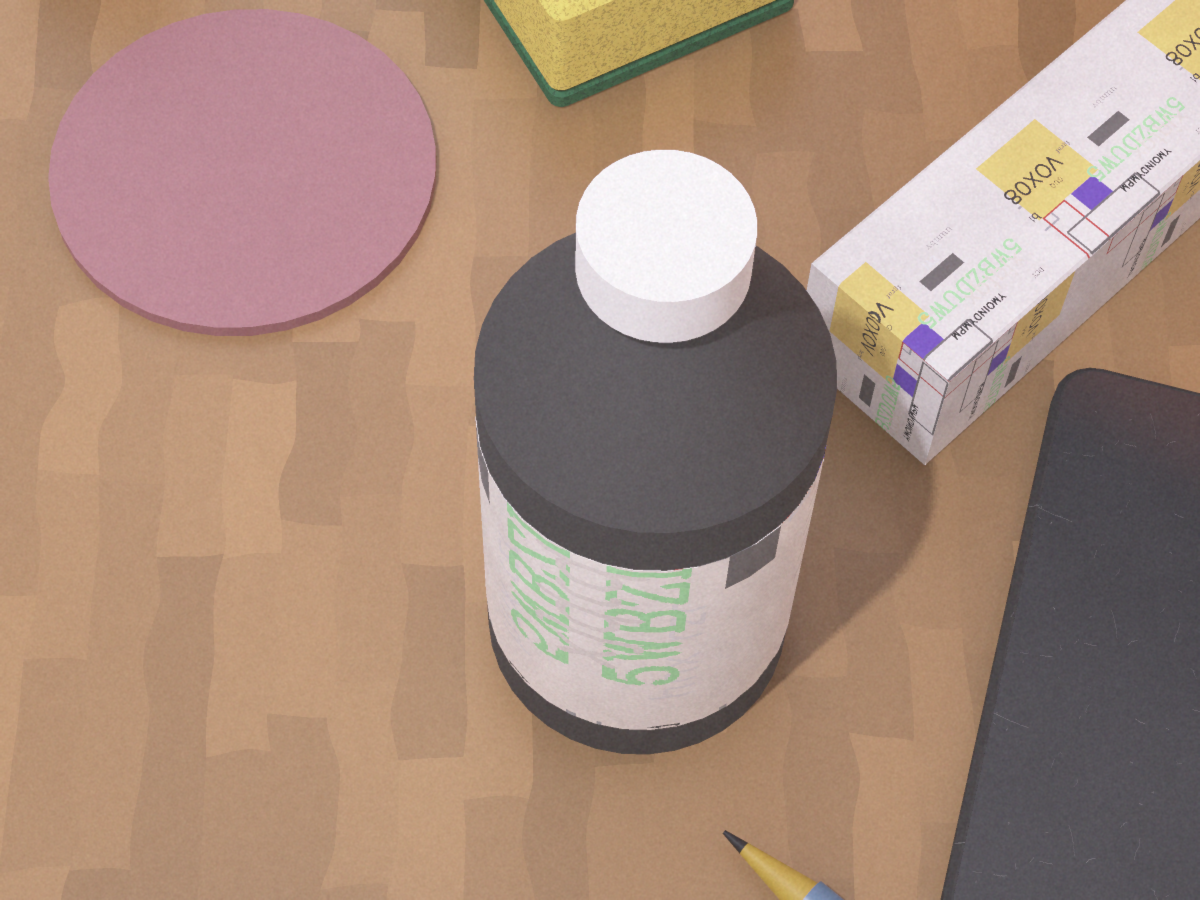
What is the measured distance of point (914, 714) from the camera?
521 mm

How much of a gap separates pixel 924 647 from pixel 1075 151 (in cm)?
11.9

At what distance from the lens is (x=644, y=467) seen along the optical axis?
412mm

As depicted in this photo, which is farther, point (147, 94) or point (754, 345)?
point (147, 94)

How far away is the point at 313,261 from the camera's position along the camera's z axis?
569 mm

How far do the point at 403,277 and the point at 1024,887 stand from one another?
0.673 feet

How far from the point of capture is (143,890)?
1.640 feet

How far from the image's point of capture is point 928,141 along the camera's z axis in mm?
594

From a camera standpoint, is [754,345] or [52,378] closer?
[754,345]

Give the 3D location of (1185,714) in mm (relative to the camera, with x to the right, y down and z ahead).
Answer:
(127, 57, 514)

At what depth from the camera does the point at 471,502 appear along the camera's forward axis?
544 millimetres

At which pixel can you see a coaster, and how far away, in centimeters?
[243, 172], 58.1 centimeters

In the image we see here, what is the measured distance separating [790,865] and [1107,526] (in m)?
0.11

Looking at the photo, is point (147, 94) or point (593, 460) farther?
point (147, 94)

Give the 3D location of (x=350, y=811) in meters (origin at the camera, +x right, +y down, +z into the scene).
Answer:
(-0.054, 0.078, 0.509)

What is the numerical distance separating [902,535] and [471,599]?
9.9cm

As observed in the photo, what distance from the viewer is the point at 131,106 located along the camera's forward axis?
58.9 centimetres

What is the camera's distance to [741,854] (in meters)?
0.50
